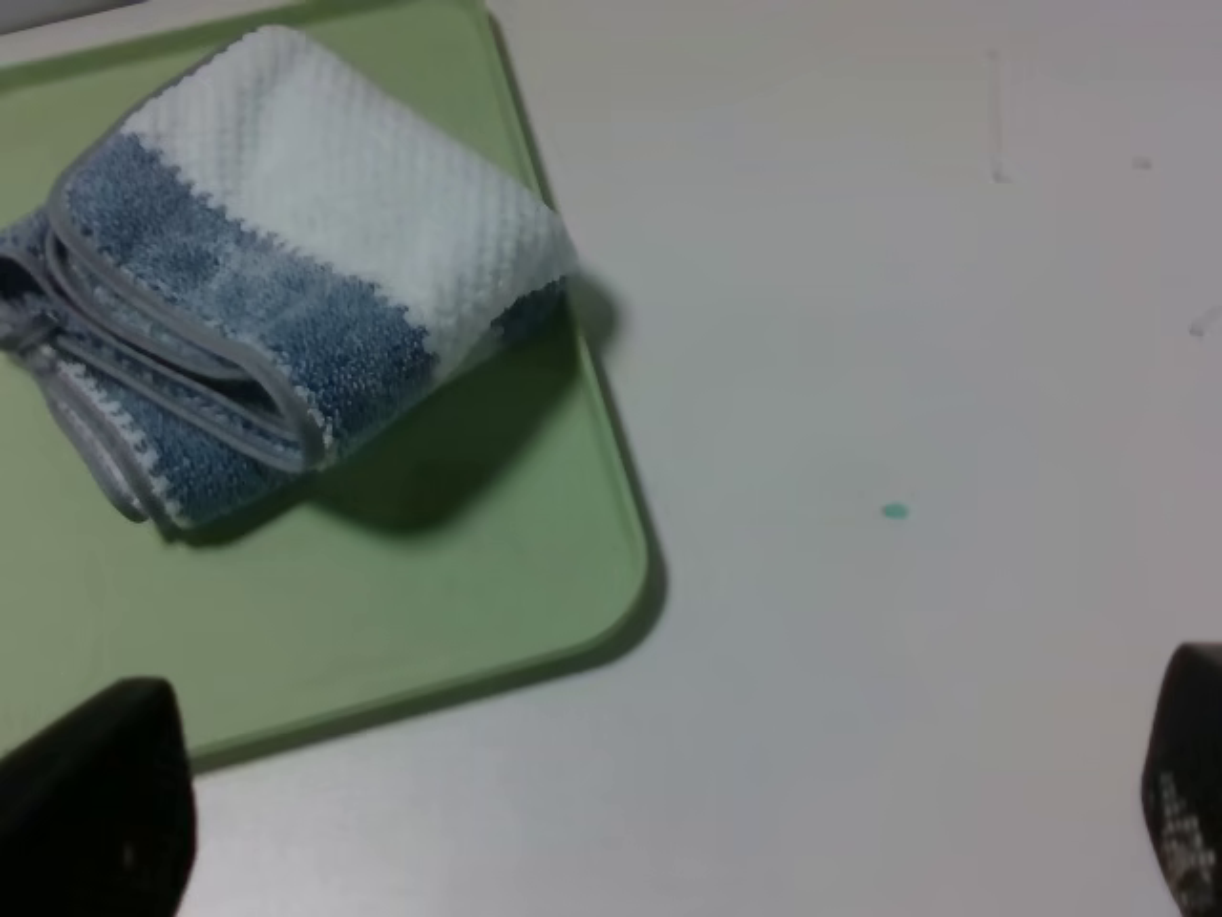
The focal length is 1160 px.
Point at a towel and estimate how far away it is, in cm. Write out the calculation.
Location: (273, 258)
Edges: (53, 411), (450, 140)
Size in the image = √((450 − 53)² + (411 − 140)²) = 481 px
Physical size ≈ 16.6 cm
Distance = focal length × physical size ÷ size in the image = 1160 × 16.6 ÷ 481 = 40.0 cm
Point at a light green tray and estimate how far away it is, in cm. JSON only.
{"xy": [464, 562], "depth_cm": 38.3}
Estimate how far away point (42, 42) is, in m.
0.559
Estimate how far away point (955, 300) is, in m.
0.427
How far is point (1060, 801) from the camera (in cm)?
33.0
